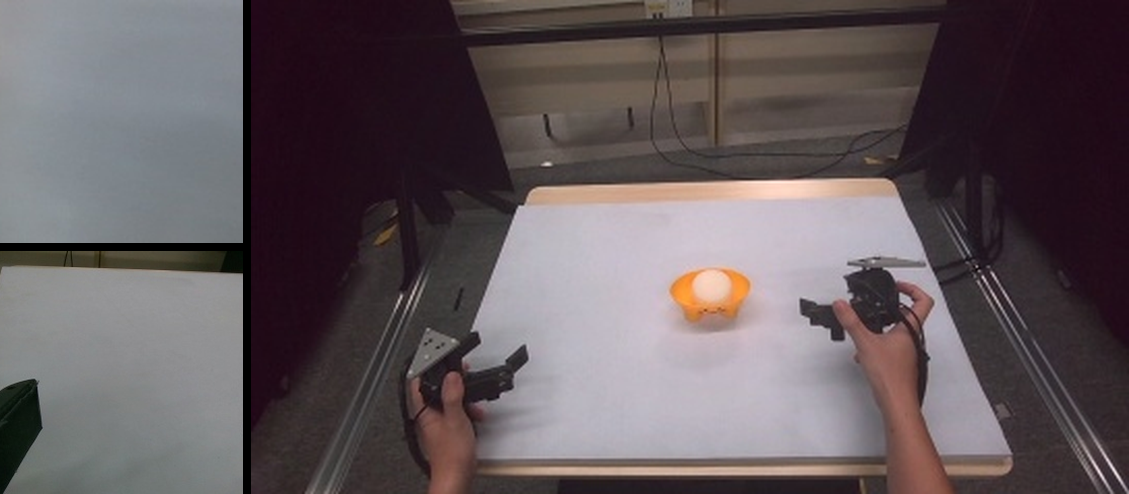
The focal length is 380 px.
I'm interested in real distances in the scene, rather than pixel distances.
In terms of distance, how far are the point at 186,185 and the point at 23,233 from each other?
0.069 m

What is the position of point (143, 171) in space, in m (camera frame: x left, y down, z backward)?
(-0.009, 0.021, -0.159)

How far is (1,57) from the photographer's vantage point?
7.72 inches

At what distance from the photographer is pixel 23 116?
17.8cm

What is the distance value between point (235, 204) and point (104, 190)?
0.168ft

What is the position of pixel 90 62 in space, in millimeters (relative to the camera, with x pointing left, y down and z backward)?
(16, -30, -187)

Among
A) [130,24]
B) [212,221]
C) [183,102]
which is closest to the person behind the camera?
[212,221]

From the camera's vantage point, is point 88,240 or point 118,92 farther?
point 118,92

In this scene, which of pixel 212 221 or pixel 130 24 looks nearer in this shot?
pixel 212 221

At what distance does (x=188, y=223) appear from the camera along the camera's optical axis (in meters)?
0.148

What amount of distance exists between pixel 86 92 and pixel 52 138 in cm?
2.8

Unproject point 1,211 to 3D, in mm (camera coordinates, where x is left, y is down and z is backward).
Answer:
(52, 38, -158)

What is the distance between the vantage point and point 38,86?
0.184 meters

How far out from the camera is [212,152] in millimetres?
159

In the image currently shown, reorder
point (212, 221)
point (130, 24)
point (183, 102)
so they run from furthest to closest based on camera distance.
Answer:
point (130, 24), point (183, 102), point (212, 221)

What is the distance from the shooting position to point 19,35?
202mm

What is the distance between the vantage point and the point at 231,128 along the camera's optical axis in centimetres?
16.3

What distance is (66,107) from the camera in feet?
0.581

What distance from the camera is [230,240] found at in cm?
14.4

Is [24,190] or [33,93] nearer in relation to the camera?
[24,190]

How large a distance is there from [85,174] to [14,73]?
69 mm
